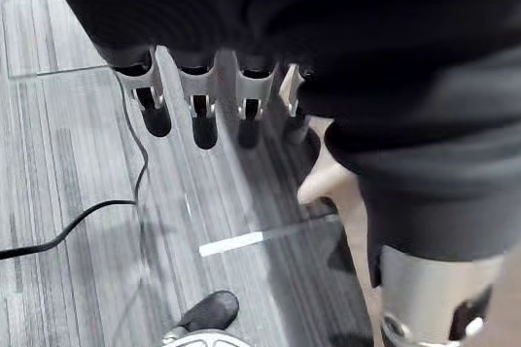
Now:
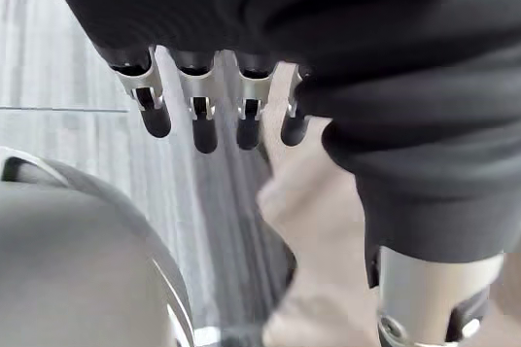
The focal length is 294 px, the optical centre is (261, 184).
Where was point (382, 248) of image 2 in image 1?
on the gripper
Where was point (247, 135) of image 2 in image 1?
on the gripper
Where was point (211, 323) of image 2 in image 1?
[252, 227]
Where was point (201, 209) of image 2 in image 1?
[229, 137]
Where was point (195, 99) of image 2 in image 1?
on the gripper
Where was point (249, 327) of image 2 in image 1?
[287, 228]
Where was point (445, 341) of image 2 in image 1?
on the gripper
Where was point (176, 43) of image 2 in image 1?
on the gripper
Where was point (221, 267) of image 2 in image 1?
[254, 183]
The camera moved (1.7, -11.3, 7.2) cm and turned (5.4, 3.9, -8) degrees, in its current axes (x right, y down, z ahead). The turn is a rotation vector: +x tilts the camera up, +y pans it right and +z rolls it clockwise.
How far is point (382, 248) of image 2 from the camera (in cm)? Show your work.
Match in image 1: it moves with the camera, so can't triangulate
Estimated depth ~ 7.5 cm
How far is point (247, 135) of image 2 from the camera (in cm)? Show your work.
Match in image 1: it moves with the camera, so can't triangulate
Estimated depth ~ 19.3 cm
